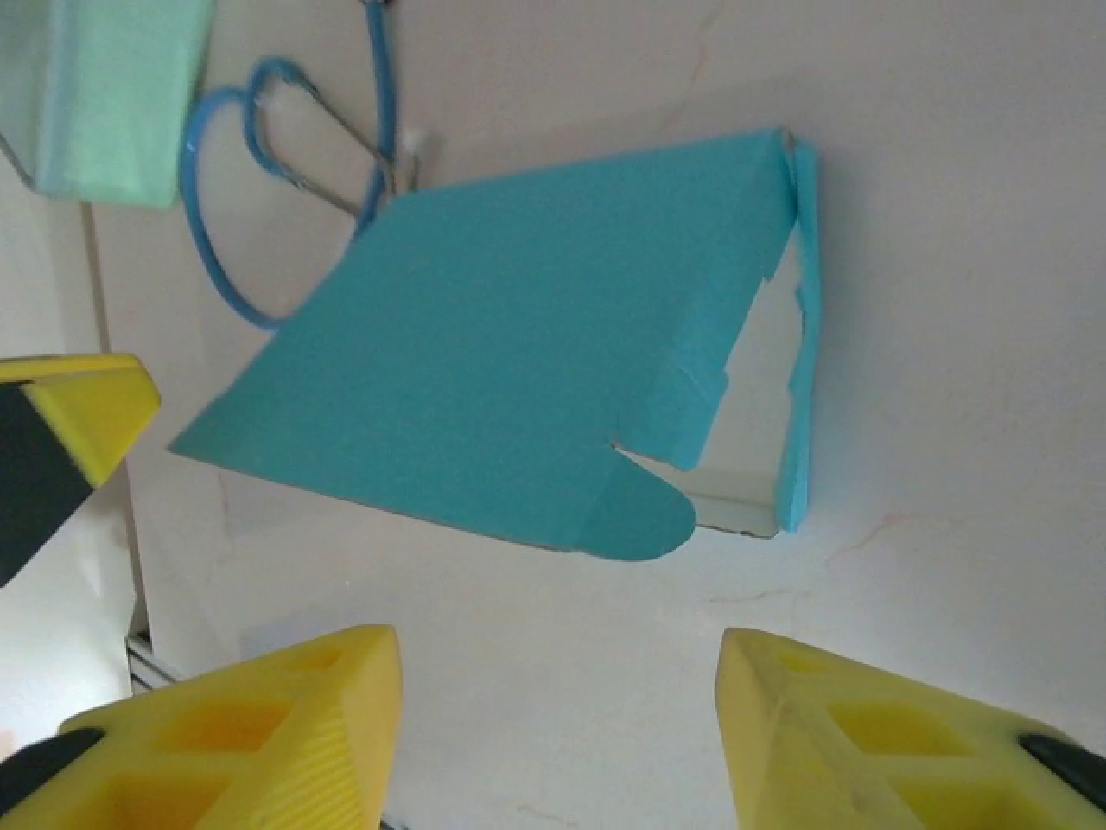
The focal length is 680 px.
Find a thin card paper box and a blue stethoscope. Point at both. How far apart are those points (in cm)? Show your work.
Thin card paper box: pixel (524, 336), depth ≈ 19.8 cm
Blue stethoscope: pixel (270, 70), depth ≈ 42.0 cm
Offset in the image plane ≈ 25.4 cm
Depth offset = 42.0 - 19.8 = 22.2 cm
Total distance = sqrt(offset in the image plane^2 + depth offset^2) = sqrt(25.4^2 + 22.2^2) = 33.7 cm
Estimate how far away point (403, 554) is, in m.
0.410
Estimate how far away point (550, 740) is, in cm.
35.5
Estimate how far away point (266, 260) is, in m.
0.459
